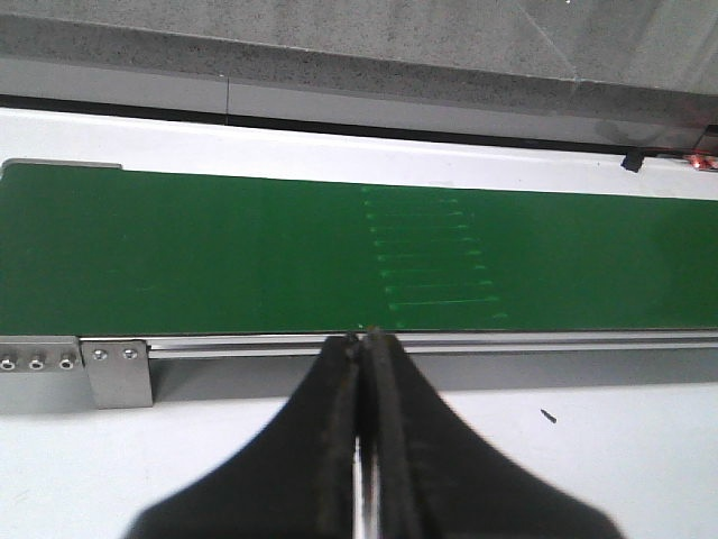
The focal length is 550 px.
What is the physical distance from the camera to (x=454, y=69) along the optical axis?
57.0 centimetres

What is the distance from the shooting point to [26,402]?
1.114 feet

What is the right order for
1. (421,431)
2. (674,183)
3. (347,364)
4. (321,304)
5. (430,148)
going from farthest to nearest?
1. (674,183)
2. (430,148)
3. (321,304)
4. (347,364)
5. (421,431)

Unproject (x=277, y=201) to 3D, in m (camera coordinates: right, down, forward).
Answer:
(-0.062, -0.033, 0.413)

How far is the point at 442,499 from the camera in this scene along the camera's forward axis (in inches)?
2.48

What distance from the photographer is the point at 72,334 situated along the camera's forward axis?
300 millimetres

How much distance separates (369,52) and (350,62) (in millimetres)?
23

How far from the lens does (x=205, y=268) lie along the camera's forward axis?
0.352 m

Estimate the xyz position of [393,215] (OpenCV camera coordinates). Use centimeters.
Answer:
(2.6, -2.3, 42.5)

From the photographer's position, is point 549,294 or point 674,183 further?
point 674,183

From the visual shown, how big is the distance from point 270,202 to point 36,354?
0.180 meters

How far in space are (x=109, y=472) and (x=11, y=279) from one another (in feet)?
0.408

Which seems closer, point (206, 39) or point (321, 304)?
point (321, 304)

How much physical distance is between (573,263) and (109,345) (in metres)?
0.325

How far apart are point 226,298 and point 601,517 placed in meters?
0.298

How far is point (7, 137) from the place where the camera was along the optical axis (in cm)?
50.9

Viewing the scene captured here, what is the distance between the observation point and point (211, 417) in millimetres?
354

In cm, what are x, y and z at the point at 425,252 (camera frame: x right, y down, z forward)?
(4.8, 0.5, 40.1)

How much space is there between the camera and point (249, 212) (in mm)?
398

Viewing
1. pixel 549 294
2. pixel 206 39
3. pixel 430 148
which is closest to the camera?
pixel 549 294

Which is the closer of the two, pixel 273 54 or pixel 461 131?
pixel 273 54

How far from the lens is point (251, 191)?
1.364ft
